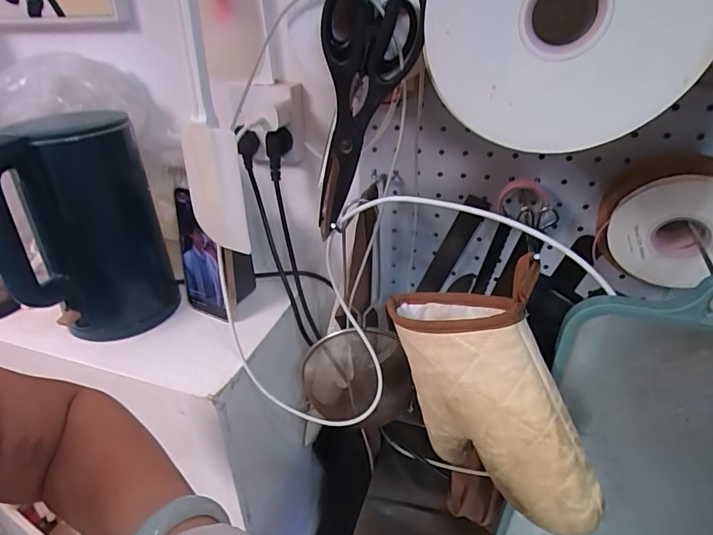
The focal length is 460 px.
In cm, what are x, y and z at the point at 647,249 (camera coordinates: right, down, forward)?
(25.4, -1.6, 42.3)

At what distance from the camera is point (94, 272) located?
1.660 feet

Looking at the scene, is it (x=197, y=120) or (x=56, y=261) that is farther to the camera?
(x=56, y=261)

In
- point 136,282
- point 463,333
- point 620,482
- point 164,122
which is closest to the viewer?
point 463,333

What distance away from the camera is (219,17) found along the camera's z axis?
15.43 inches

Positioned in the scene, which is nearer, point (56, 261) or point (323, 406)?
point (56, 261)

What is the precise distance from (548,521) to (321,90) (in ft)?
1.507

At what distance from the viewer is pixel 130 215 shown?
517 millimetres

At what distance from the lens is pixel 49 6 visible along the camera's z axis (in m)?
0.578

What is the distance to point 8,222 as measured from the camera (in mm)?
411

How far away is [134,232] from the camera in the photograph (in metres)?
0.527

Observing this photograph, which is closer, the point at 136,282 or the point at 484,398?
the point at 484,398

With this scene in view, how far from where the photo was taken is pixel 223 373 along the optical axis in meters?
0.471

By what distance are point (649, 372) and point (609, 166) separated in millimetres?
210

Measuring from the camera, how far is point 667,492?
42.0cm

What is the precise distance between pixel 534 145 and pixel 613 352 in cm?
17.1

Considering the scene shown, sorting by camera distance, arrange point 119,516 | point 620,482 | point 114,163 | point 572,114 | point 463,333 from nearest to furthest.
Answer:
point 119,516, point 572,114, point 463,333, point 620,482, point 114,163

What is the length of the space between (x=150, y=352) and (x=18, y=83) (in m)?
0.361

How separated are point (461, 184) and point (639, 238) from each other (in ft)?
0.582

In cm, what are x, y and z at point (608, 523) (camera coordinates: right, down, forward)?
(24.0, 24.5, 45.8)

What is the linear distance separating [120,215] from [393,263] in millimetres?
335

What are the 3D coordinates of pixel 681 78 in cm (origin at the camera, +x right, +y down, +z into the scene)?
(16.9, -9.9, 25.3)

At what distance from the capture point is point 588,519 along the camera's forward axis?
0.363m
